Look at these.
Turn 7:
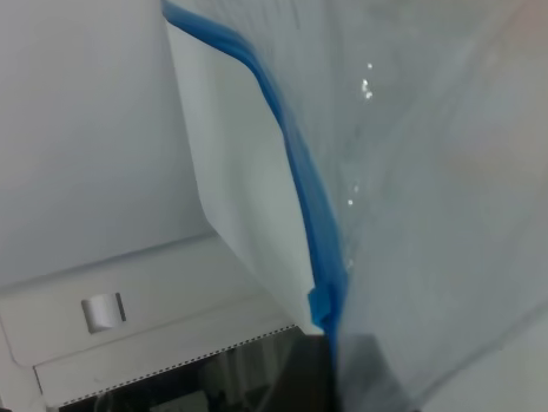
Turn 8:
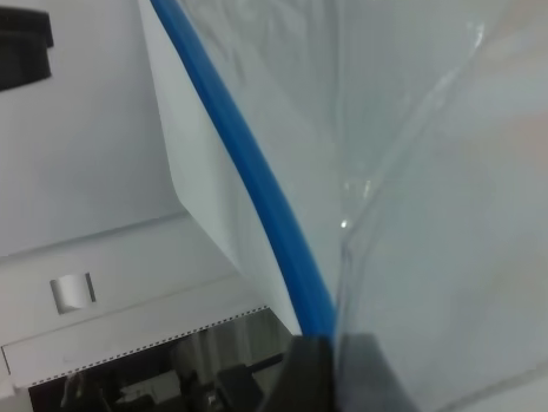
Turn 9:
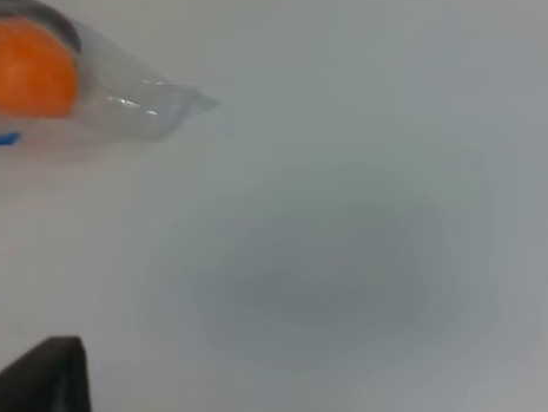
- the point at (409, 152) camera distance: 0.52 metres
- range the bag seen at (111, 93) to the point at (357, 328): 0.28 metres
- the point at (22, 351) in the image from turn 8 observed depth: 1.05 metres
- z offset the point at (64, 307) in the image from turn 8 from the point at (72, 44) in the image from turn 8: 0.31 metres
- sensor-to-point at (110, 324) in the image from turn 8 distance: 1.08 metres
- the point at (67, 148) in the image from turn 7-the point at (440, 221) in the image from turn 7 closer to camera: the point at (440, 221) in the image from turn 7
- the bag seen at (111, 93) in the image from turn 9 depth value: 0.57 metres
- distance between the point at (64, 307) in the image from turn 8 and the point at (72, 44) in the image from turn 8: 0.44 metres
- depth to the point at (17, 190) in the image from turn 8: 0.79 metres
